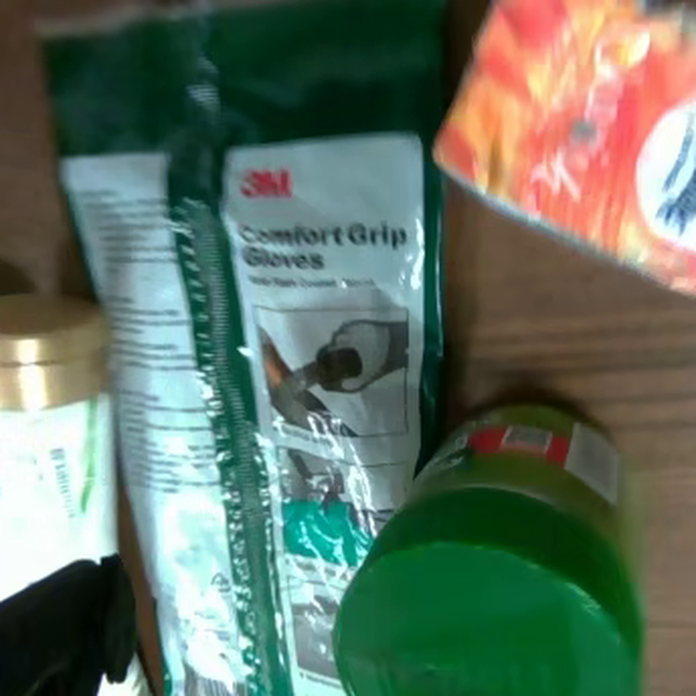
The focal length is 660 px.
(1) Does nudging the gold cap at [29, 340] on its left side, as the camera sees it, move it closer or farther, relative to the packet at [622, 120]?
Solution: Closer
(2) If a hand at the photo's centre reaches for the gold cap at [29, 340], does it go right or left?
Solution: Left
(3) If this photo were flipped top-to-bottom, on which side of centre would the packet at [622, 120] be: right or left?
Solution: Right
